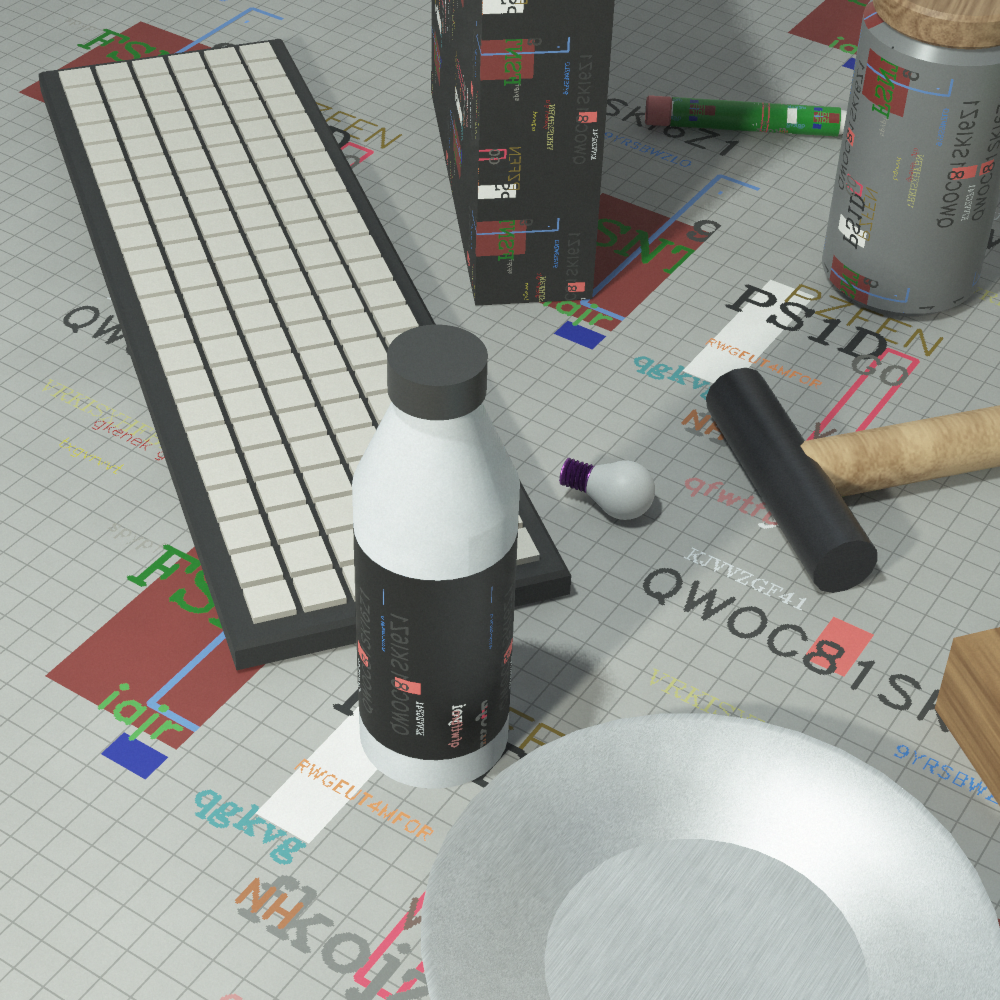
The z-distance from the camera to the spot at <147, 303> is 32.9 inches.
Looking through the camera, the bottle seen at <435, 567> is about 23.2 inches away.
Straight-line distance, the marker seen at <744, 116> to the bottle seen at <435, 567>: 18.6 inches.
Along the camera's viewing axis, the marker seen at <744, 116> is 38.6 inches out.
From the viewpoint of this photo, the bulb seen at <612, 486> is 29.5 inches away.
